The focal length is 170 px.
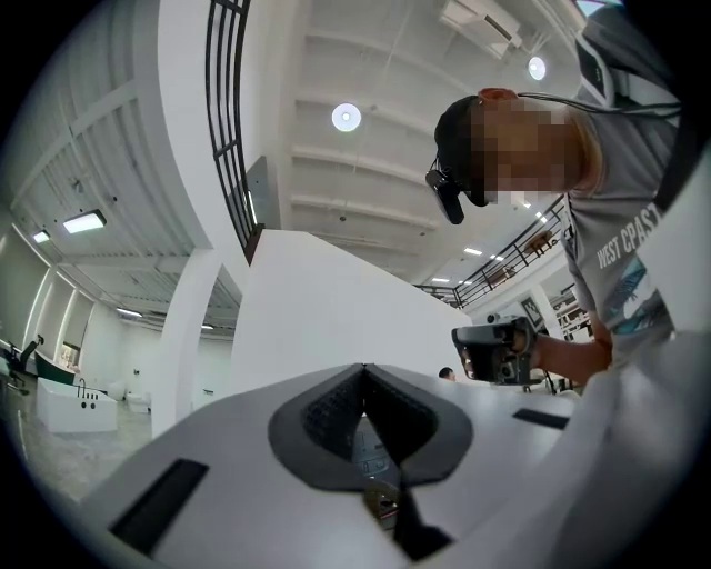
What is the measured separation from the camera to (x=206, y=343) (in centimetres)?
259.2

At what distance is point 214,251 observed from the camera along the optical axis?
40.35 inches

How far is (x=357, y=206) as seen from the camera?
330.5cm
